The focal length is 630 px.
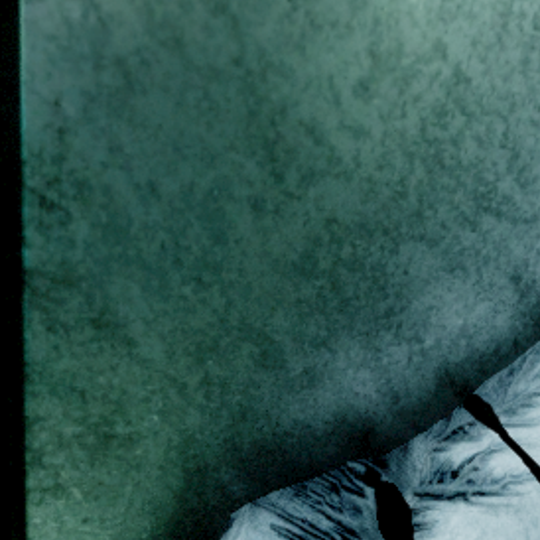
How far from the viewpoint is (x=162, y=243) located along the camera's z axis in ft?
2.88

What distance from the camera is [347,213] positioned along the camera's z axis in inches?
35.9

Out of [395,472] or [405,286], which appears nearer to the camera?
[405,286]

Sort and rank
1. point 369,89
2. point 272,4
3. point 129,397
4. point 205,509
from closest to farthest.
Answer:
point 272,4
point 369,89
point 129,397
point 205,509

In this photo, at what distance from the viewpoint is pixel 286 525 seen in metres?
1.00

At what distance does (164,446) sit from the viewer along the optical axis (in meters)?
0.98

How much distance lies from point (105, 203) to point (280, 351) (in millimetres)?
338

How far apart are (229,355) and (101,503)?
33 centimetres

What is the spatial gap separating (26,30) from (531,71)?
0.66 meters

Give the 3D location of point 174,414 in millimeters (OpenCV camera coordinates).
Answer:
(-148, 227, 967)

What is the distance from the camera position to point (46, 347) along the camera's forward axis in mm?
895

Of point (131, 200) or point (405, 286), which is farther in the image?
point (405, 286)

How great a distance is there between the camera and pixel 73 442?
3.12ft

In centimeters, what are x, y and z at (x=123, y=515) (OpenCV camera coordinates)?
(-24, 40, 101)

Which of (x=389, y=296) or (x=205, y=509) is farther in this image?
(x=205, y=509)

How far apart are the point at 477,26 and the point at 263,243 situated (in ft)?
1.33

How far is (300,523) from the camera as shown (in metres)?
1.00

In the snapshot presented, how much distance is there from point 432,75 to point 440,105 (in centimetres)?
4

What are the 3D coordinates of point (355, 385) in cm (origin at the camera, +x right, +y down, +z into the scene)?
(14, 19, 101)

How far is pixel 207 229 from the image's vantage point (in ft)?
2.89

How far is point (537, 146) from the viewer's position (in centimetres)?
93

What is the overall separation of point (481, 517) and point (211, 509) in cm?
44

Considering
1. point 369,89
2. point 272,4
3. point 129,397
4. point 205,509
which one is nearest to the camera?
point 272,4
